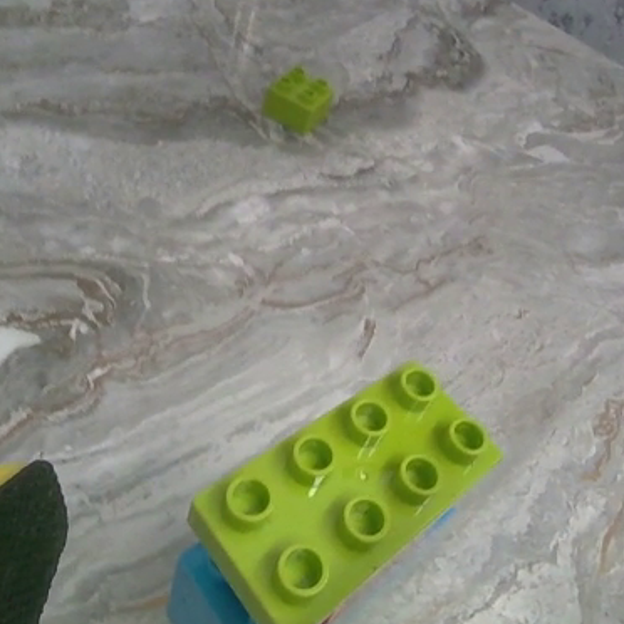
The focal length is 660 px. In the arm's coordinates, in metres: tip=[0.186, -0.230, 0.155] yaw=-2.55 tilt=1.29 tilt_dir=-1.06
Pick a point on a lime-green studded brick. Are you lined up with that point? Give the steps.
Lime-green studded brick: pixel (319, 512)
Spot straight below the gripper: (317, 593)
Offset right in the picture: about 0.000 m
Offset up in the picture: about 0.016 m
Picture right, in the arm's axes = (cos(yaw), sin(yaw)) = (cos(-2.55), sin(-2.55)) = (-0.830, -0.558)
Picture up, in the arm's axes = (-sin(yaw), cos(yaw)) = (0.558, -0.830)
Move = offset right * picture right + offset up * picture up = 0.000 * (-0.830, -0.558) + 0.016 * (0.558, -0.830) = (0.009, -0.013) m
Target = tip + move = (0.186, -0.230) + (0.009, -0.013) = (0.195, -0.243) m
Distance to move = sqrt(0.009^2 + (-0.013)^2) = 0.016 m
Lined up (within 0.02 m)? 0.016 < 0.02, so yes
